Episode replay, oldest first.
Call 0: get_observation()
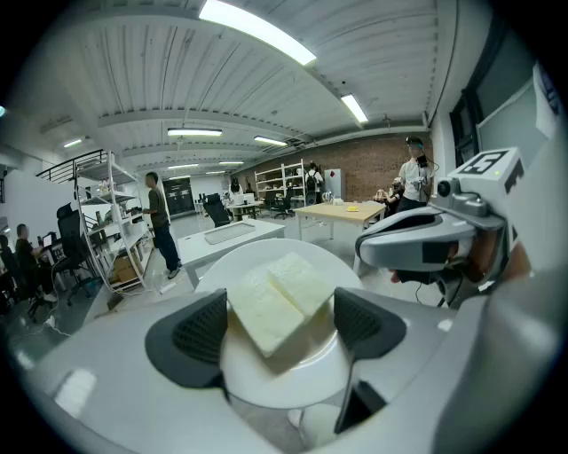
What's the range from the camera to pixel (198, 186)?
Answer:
472 cm
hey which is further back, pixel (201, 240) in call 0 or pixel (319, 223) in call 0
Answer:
Pixel (319, 223) in call 0
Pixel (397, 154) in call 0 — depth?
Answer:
233 cm
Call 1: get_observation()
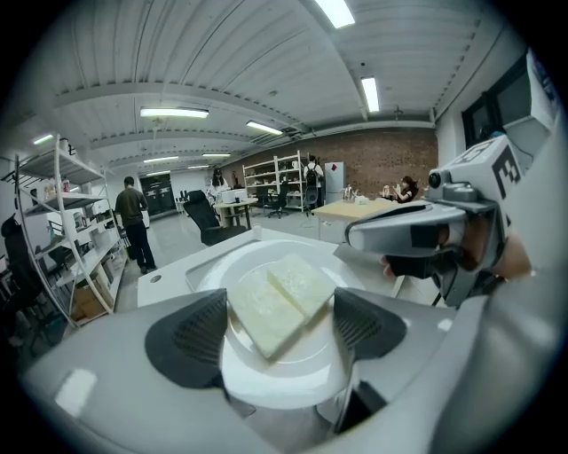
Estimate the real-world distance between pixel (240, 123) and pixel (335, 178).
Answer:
261 cm
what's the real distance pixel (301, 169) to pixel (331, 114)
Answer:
154 cm
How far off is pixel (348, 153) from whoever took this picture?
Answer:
291 cm
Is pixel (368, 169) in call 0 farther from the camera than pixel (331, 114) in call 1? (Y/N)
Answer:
Y
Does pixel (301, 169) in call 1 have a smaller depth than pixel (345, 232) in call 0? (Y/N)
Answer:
N
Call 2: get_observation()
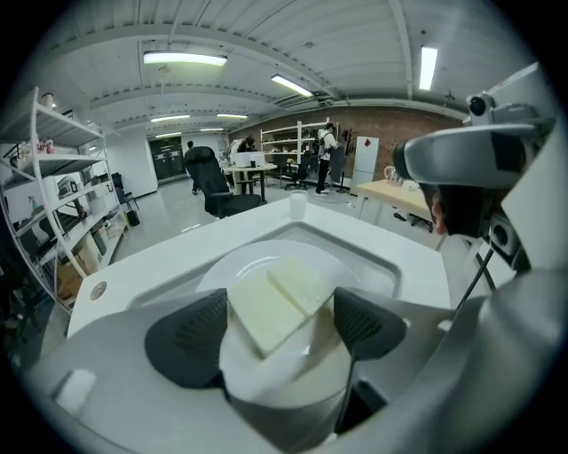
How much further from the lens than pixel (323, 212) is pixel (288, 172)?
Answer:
256 cm
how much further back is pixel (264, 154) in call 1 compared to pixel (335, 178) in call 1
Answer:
159 cm
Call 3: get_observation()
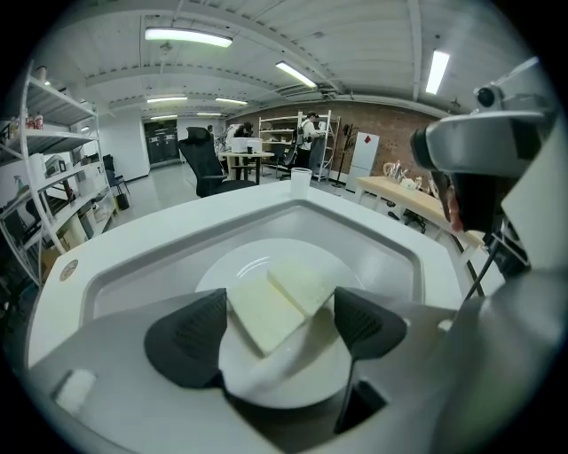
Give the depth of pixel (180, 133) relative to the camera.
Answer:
368 cm
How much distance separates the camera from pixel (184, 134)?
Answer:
379 cm
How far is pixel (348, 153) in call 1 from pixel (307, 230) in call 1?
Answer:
231 cm
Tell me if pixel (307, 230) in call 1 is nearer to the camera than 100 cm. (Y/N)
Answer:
N
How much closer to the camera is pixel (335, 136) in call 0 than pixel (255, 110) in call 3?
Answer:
86 cm
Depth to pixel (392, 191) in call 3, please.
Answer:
60 cm
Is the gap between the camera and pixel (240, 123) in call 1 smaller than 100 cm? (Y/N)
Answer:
N
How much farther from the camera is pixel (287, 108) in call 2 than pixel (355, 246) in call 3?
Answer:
291 cm
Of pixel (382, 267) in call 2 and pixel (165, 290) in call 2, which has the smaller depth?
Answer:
Pixel (165, 290) in call 2
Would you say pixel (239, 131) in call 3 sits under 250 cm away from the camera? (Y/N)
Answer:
Y
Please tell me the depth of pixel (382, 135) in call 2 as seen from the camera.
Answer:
216 cm
